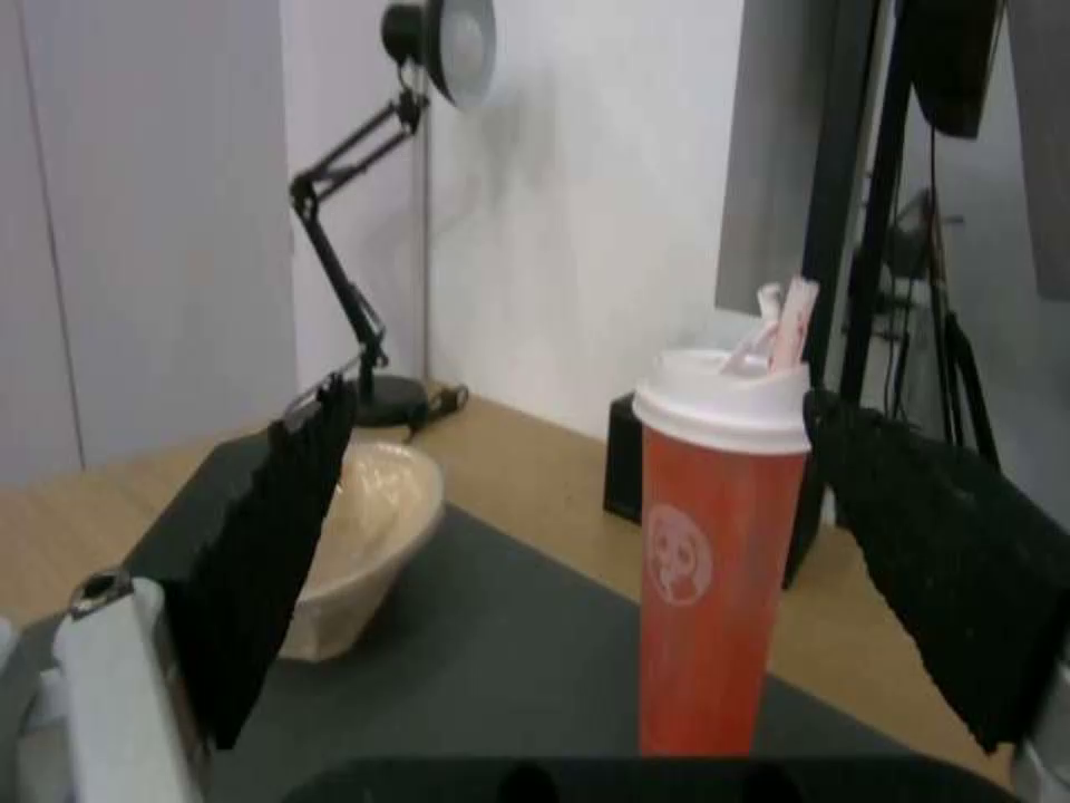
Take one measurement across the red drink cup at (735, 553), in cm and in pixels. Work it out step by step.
Actual size ≈ 6.7 cm
Edges: (644, 553), (786, 553)
Apparent size = 786 − 644 = 142 px
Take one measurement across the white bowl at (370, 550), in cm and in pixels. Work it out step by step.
Actual size ≈ 16.7 cm
Edges: (336, 655), (405, 448)
Apparent size = √((405 − 336)² + (655 − 448)²) = 218 px
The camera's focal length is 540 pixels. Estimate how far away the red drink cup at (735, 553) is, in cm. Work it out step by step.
Distance from the camera = focal length × actual size ÷ apparent size = 540 × 6.7 ÷ 142 = 25.5 cm
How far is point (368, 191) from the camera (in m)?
1.017
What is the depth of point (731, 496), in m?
0.239
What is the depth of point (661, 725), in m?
0.287
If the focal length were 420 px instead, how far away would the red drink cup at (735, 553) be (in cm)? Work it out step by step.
Distance from the camera = focal length × actual size ÷ apparent size = 420 × 6.7 ÷ 142 = 19.8 cm
